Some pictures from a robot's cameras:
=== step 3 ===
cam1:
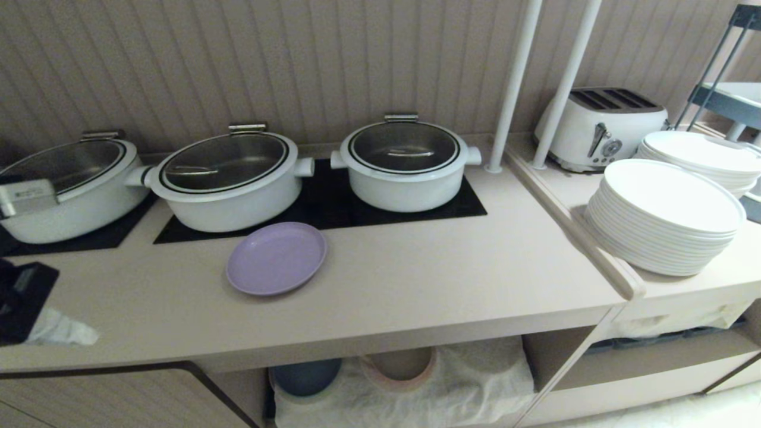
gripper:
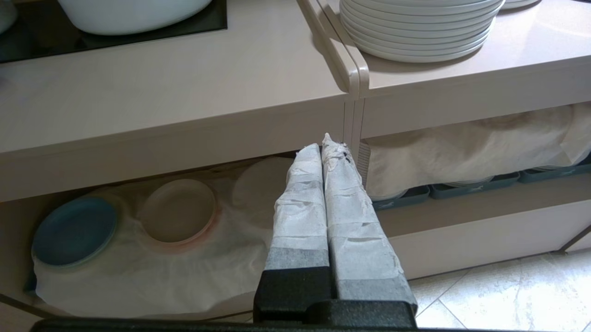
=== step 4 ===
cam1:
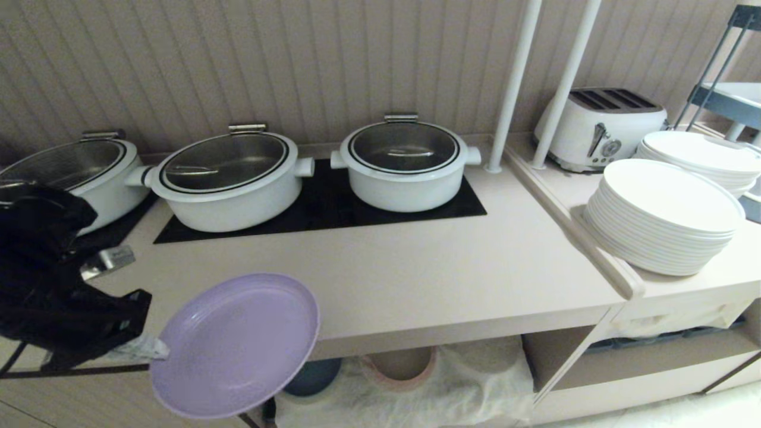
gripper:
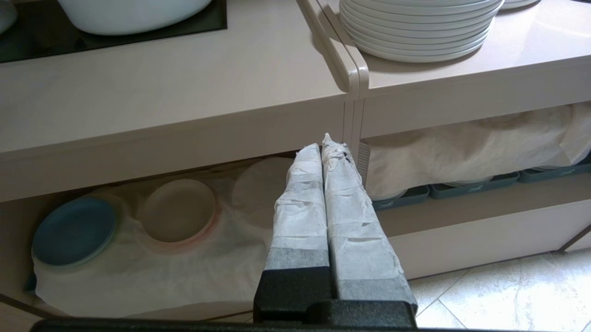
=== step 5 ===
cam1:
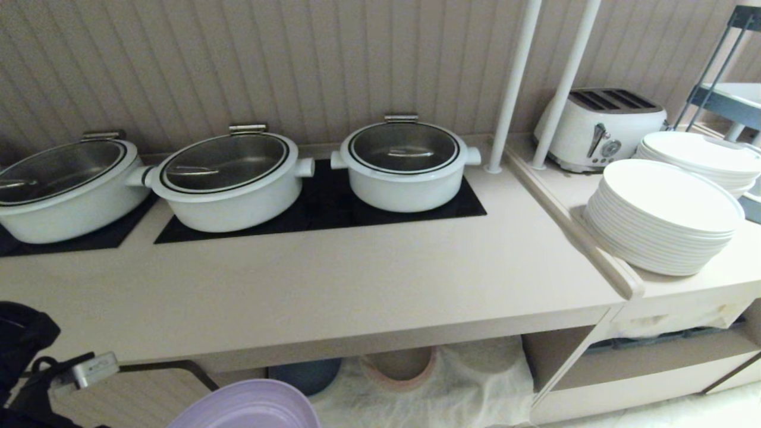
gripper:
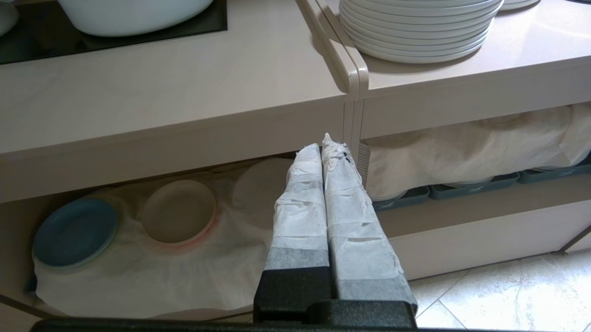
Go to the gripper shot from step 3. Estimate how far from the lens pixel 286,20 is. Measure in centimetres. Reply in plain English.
Pixel 286,20 sits about 57.9 centimetres away.

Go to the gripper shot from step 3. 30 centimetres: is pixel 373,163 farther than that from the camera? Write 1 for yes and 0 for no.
1

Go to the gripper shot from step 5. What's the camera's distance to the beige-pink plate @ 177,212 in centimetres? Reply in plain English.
It's roughly 80.1 centimetres from the lens.

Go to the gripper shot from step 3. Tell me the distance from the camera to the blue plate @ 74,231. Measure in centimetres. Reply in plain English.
Maybe 77.8 centimetres.

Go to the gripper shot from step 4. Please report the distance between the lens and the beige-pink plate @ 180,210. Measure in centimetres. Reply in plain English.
Close to 80.2 centimetres.

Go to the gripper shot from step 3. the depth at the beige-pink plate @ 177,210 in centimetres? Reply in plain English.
About 80.2 centimetres from the camera.

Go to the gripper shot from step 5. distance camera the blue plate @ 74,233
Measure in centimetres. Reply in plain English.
Close to 77.8 centimetres.

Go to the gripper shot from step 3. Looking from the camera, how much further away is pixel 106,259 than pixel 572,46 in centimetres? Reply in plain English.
Around 28.8 centimetres deeper.

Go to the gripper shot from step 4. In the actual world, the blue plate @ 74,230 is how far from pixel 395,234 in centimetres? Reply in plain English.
About 85.4 centimetres apart.

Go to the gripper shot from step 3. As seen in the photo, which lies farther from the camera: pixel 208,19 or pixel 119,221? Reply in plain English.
Pixel 119,221 is further.

